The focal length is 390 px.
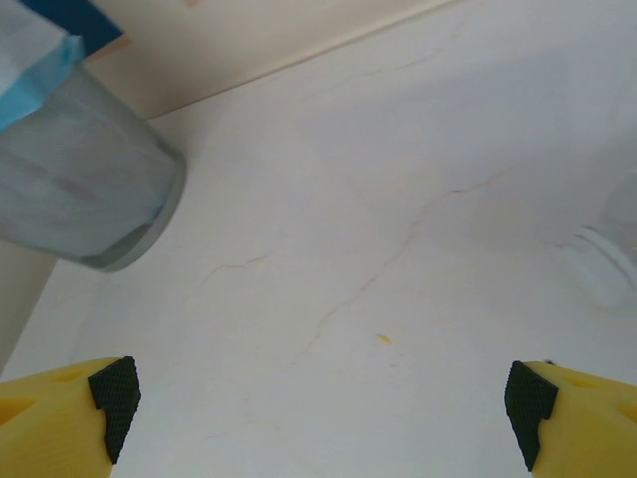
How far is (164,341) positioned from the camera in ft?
1.379

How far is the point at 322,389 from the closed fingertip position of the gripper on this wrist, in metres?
0.219

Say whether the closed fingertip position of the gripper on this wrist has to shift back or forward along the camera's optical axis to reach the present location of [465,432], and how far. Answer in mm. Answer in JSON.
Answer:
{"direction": "forward", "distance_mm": 141}

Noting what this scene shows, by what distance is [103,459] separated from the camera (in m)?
0.082

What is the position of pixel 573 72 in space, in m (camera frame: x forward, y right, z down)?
(0.301, 0.200, -0.130)

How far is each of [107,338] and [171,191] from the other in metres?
0.200

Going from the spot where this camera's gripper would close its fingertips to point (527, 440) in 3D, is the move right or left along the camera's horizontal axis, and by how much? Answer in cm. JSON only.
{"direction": "right", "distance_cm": 4.5}

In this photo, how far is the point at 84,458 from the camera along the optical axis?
75 mm

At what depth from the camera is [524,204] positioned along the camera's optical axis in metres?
0.277

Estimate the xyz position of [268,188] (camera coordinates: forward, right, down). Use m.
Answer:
(0.439, -0.054, -0.056)

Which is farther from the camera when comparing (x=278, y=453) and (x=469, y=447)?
(x=278, y=453)

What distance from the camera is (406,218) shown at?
0.325 meters

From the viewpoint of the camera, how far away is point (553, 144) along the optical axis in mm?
285

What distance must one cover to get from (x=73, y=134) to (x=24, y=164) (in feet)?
0.181

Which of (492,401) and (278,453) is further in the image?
(278,453)

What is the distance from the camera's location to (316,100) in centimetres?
46.5

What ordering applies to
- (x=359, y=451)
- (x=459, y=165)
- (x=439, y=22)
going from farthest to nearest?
(x=439, y=22)
(x=459, y=165)
(x=359, y=451)

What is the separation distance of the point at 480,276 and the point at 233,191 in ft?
0.998

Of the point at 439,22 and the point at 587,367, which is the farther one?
the point at 439,22

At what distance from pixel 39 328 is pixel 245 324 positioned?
1.379ft

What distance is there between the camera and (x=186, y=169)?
1.827 ft

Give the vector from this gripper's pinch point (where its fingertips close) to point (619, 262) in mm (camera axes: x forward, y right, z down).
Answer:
(96, 147, -22)

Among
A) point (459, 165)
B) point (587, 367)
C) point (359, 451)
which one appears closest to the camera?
point (587, 367)

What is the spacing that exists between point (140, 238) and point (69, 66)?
209 millimetres

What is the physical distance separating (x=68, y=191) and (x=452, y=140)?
398 mm

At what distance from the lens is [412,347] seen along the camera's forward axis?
27.6cm

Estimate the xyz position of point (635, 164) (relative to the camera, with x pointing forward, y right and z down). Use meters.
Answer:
(0.250, 0.206, -0.048)
